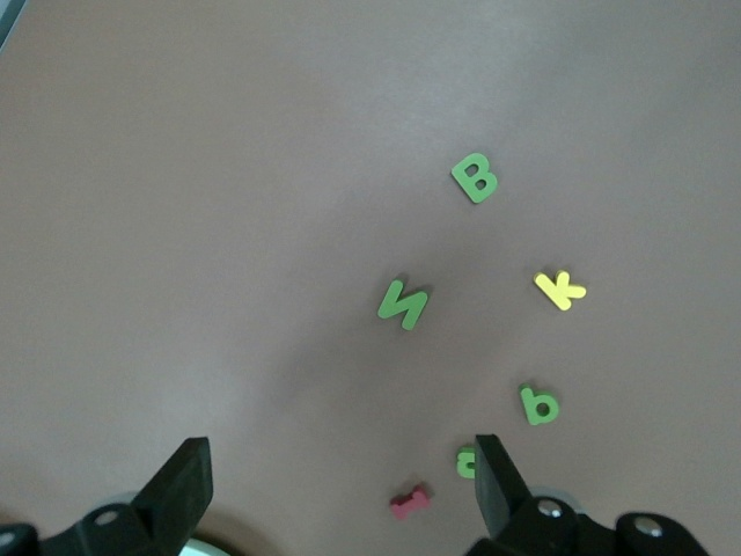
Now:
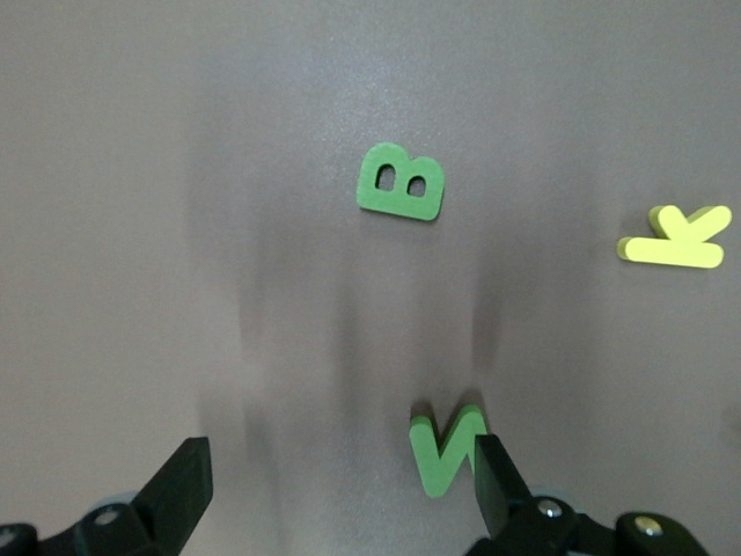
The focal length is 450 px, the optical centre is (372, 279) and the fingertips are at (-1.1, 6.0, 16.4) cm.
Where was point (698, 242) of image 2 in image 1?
[564, 296]
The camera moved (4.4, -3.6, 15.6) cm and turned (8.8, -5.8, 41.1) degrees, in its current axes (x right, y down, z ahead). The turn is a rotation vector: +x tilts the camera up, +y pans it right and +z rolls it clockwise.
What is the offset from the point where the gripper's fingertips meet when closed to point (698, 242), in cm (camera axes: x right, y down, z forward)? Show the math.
In image 1: (564, 296)
Lens distortion: small
Corrected for the turn = (564, 296) rotated by (-8.8, 5.8, -41.1) degrees = (601, 209)
Disparity in x = 601 − 698 = -97 px
Pixels from centre = 601 − 372 = 229 px
Depth = (focal length × move right − pixels from centre × move ahead) / disparity = (450 × 4.4 − 229 × 15.6) / (-97) = (1980 − 3572.4) / (-97) = -1592.4 / (-97) = 16.4 cm
Right of the camera = (x − centre x) × depth / focal length = (698 − 372) × 16.4 / 450 = 11.9 cm
Down from the camera = (y − centre y) × depth / focal length = (242 − 279) × 16.4 / 450 = -1.3 cm
Offset = (right, down, depth) − fingertips = (11.9, -1.3, 16.4) − (-1.1, 6.0, 16.4) = (13.0, -7.3, 0.0) cm
Would closing now pinch that exact spot? no
